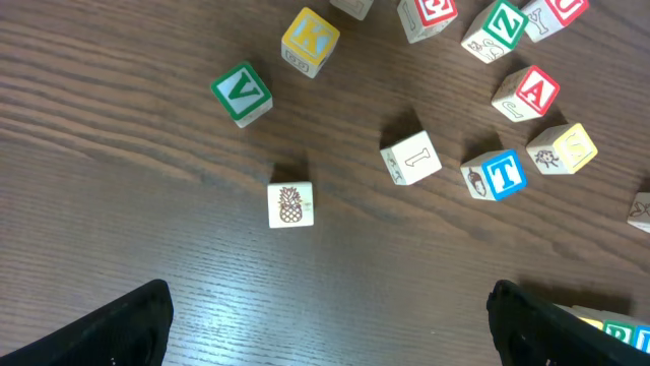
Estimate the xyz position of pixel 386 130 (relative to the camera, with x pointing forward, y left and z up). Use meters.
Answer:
(0.264, -0.048, 0.042)

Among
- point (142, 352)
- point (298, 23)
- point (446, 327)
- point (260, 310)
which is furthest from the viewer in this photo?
point (446, 327)

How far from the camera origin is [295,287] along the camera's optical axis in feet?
0.839

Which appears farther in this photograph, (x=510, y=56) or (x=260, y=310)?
(x=510, y=56)

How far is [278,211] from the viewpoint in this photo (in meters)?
0.223

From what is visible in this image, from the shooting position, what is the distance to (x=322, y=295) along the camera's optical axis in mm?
259

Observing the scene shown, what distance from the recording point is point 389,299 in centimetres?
26.7

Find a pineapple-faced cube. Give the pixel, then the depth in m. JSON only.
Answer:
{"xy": [291, 204], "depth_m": 0.224}

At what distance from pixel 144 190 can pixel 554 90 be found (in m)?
0.316

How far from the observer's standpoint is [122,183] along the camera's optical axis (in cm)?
23.7

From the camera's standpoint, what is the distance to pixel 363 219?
262mm

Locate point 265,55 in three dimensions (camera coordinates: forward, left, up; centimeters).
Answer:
(25.0, 4.6, 9.7)

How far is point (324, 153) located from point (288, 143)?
0.093 feet

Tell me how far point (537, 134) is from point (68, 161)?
1.213 ft

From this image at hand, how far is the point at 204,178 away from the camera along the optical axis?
24.5 centimetres

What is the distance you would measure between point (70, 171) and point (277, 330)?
0.191 meters

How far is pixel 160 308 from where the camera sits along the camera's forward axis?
0.091 meters
